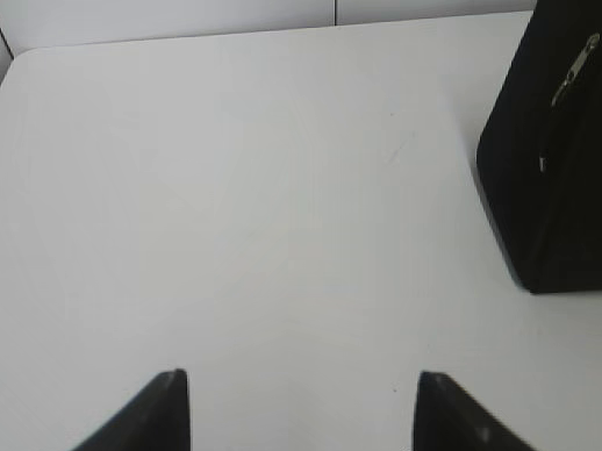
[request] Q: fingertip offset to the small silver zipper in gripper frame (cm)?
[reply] Right by 14.6 cm / up by 7.6 cm / forward by 20.4 cm.
